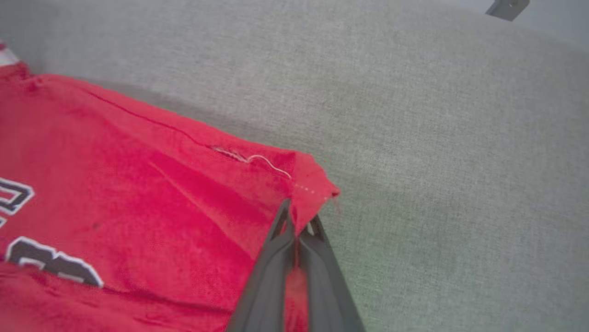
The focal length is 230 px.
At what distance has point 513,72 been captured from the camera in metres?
0.186

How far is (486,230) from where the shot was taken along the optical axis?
0.154 meters

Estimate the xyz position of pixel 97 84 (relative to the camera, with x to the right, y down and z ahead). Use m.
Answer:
(-0.158, -0.079, 0.176)

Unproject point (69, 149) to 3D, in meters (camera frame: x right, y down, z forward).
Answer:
(-0.165, -0.024, 0.160)

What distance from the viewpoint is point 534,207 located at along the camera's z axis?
15.9cm

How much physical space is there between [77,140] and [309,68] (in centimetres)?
18.3

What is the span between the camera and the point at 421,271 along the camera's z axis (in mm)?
148

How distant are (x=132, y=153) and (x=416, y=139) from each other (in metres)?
0.205

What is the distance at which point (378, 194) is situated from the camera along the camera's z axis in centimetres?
15.7

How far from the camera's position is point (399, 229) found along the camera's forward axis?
0.153 meters

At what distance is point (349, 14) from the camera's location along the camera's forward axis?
197 millimetres

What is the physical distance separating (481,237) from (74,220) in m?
0.281

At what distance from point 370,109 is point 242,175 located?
107 mm

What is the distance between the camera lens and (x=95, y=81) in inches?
6.95

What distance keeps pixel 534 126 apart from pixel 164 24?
31.9 centimetres

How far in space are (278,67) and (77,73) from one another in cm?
16.7

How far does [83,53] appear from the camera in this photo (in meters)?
0.184

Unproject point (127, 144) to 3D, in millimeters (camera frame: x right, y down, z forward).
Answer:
(-120, -27, 160)
